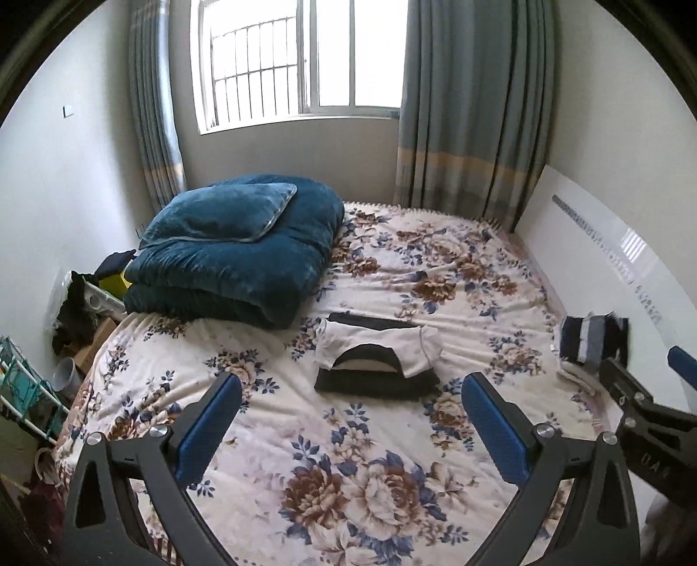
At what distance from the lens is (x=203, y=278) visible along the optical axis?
722 millimetres

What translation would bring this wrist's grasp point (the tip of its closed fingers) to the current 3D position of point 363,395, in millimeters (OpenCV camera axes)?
(32, 224, 525)

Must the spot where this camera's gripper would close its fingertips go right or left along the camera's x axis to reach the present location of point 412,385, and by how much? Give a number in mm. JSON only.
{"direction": "right", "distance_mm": 153}

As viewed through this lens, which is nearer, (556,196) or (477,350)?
(477,350)

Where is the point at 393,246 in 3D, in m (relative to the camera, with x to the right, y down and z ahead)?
(0.180, -0.210, 1.118)

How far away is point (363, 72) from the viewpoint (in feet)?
3.905

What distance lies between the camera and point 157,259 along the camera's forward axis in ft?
2.549

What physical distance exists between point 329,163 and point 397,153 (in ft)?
1.381

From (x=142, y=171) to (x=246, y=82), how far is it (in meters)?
1.075

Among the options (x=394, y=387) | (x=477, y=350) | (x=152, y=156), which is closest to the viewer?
(x=394, y=387)

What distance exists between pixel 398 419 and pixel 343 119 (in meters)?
1.539

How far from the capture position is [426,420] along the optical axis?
0.602m

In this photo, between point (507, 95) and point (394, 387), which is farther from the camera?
point (507, 95)

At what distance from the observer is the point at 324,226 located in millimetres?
1008

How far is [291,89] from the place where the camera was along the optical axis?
4.449 feet

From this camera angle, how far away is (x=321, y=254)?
3.071 ft

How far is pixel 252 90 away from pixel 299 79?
40.0 centimetres

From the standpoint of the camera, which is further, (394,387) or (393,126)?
(393,126)

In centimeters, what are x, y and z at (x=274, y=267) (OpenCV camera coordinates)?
(-22.1, -8.1, 73.9)

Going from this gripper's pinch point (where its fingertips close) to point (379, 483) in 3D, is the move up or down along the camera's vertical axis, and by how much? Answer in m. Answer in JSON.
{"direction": "down", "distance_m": 0.381}

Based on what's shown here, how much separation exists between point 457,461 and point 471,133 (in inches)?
60.16

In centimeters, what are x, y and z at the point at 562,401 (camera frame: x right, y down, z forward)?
(65.1, 32.6, 58.1)

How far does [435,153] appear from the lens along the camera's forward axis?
50.96 inches

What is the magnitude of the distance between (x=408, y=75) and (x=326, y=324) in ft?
4.265

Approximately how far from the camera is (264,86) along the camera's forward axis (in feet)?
4.442

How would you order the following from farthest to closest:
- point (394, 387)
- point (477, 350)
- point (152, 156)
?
point (152, 156) → point (477, 350) → point (394, 387)

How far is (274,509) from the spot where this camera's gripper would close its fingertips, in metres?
0.537
